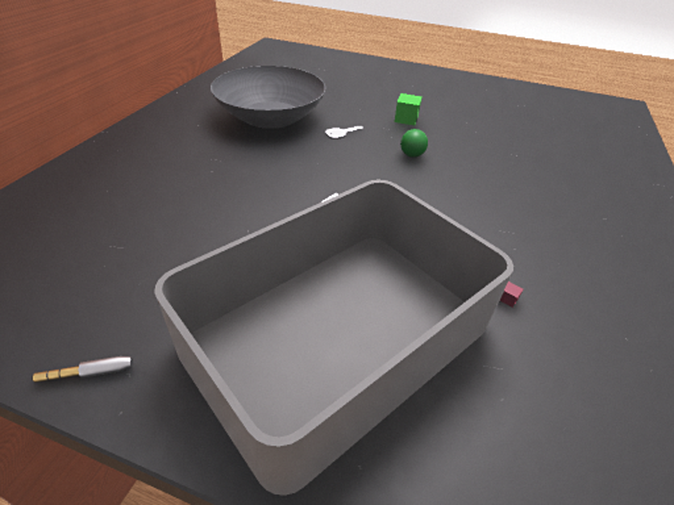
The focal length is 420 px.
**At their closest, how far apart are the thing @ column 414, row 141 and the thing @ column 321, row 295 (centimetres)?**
about 16 cm

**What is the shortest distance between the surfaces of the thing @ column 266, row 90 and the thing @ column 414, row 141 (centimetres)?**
about 12 cm

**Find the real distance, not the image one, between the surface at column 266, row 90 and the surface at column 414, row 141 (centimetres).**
about 26 cm

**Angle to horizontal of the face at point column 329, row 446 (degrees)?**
about 90°

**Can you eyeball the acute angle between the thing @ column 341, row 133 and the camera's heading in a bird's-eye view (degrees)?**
about 57°

